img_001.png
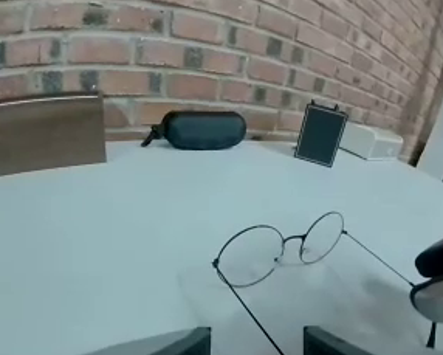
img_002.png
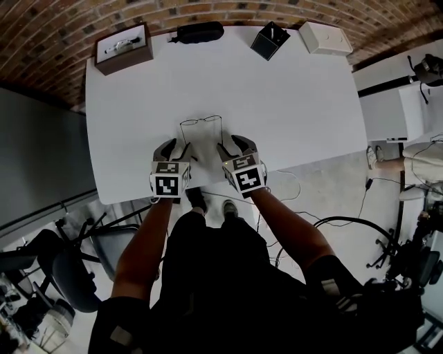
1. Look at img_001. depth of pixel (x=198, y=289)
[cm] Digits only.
16.3
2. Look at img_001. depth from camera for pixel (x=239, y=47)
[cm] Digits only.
49.2
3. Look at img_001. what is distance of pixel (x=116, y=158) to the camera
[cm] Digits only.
37.1
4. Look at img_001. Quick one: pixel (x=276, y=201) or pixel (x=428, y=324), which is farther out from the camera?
pixel (x=276, y=201)
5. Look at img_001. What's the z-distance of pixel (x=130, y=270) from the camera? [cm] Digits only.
17.2
